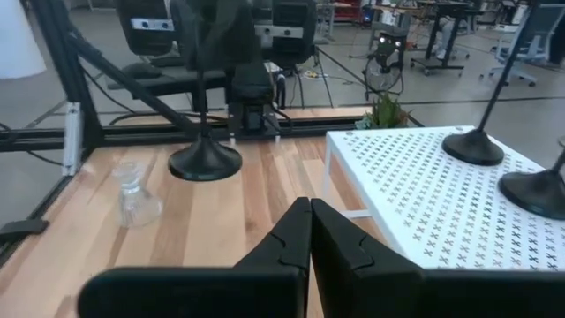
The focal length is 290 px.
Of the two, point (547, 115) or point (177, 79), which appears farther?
point (547, 115)

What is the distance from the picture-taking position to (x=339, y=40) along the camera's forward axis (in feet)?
17.340

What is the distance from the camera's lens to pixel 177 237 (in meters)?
0.428

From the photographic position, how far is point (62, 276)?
0.365 metres

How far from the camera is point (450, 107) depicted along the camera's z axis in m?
3.115

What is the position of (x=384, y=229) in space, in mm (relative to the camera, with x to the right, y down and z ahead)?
(89, 60, 251)

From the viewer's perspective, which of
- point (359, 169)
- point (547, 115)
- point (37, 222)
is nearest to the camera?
point (359, 169)

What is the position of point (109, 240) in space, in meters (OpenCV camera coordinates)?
(-0.254, 0.118, 0.418)

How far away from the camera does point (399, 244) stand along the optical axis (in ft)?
0.751

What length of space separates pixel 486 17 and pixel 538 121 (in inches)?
126.19

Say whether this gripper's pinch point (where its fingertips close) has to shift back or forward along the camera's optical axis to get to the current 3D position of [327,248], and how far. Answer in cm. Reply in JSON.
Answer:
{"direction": "back", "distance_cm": 3.2}

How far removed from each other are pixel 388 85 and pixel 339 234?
3.656 metres

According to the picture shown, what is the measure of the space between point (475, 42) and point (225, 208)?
593.2 centimetres

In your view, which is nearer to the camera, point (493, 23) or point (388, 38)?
point (388, 38)

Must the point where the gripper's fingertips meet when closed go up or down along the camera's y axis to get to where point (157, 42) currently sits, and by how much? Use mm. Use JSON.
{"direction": "up", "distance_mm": 139}

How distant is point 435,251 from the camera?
224 mm

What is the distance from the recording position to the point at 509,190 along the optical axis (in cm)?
28.3

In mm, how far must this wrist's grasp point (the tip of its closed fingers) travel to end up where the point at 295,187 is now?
431

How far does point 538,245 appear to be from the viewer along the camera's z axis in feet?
0.763

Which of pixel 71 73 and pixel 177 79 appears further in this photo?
pixel 177 79

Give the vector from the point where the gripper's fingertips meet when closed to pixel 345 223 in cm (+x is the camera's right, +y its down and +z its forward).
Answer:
(0.7, 0.0, -2.7)

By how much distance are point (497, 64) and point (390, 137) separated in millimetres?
5088

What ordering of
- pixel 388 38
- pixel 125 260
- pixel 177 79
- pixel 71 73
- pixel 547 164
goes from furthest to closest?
pixel 388 38, pixel 547 164, pixel 177 79, pixel 71 73, pixel 125 260

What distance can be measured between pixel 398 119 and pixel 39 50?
4638mm

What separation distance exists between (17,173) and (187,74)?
51.3cm

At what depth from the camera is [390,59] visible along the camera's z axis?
3366 mm

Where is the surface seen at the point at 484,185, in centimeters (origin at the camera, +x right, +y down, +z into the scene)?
(21.3, 2.7, 30.2)
